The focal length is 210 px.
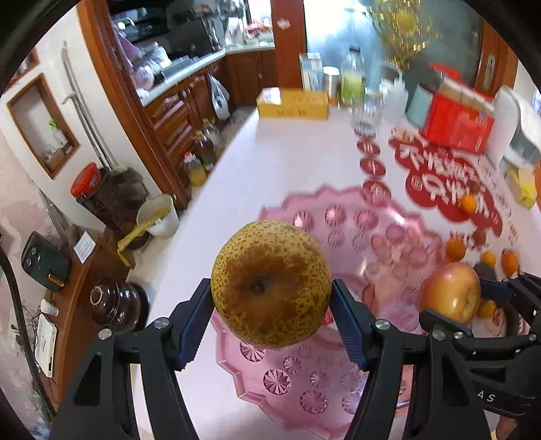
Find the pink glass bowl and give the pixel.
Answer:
(342, 220)

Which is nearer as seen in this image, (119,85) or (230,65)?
(119,85)

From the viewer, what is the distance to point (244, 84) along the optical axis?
5.615 ft

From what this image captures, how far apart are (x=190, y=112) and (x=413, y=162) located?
146.4 centimetres

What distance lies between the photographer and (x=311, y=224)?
260 millimetres

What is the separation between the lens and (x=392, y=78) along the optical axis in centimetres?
44.7

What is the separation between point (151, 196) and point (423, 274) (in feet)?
4.730

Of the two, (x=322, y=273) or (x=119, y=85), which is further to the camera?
(x=119, y=85)

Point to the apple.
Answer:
(451, 293)

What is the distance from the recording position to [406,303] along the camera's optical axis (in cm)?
20.8

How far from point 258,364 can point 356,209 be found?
0.216 meters

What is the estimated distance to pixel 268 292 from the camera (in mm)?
91

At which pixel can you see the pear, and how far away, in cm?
(271, 283), 9.1 cm

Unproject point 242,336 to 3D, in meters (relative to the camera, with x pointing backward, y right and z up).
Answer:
(-0.094, -0.014, -0.054)

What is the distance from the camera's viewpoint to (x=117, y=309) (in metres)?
0.719

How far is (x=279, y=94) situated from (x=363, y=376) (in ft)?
2.033

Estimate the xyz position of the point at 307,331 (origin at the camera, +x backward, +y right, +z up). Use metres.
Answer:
(-0.093, 0.019, -0.050)

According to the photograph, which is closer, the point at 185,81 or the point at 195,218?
the point at 195,218

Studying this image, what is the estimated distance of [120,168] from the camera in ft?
3.263

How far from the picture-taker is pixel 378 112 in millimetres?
412
